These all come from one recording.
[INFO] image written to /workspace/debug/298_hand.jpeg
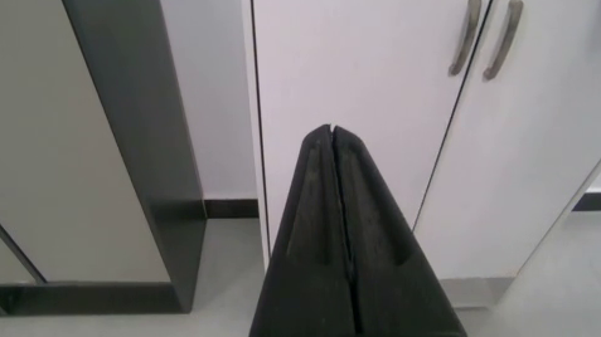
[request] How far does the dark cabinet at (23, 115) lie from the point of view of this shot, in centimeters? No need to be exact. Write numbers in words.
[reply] fifty-six centimetres
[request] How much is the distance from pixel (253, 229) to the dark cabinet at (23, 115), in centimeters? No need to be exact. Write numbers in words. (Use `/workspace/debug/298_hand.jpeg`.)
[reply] sixty-eight centimetres
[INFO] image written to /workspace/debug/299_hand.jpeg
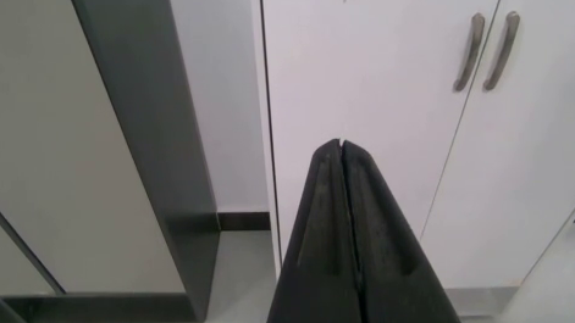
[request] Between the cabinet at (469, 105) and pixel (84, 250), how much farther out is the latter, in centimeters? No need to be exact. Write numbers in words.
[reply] twenty-three centimetres
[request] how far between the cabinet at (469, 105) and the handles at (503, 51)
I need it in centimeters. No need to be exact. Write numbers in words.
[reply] nine centimetres
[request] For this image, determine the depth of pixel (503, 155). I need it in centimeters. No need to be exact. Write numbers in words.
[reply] sixty-two centimetres
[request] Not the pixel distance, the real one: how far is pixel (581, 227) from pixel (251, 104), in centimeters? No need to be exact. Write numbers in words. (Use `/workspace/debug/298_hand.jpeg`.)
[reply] one hundred eleven centimetres
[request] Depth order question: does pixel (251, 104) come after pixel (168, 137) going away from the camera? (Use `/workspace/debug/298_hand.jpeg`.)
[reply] no
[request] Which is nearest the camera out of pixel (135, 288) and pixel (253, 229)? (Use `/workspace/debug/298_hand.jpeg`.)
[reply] pixel (135, 288)
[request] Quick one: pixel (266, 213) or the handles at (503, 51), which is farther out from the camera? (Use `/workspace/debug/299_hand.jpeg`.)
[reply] pixel (266, 213)
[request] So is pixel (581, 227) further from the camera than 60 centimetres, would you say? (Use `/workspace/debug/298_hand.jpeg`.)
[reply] yes
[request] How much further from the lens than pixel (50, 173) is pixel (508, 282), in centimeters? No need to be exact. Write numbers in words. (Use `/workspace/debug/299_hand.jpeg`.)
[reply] twenty-five centimetres
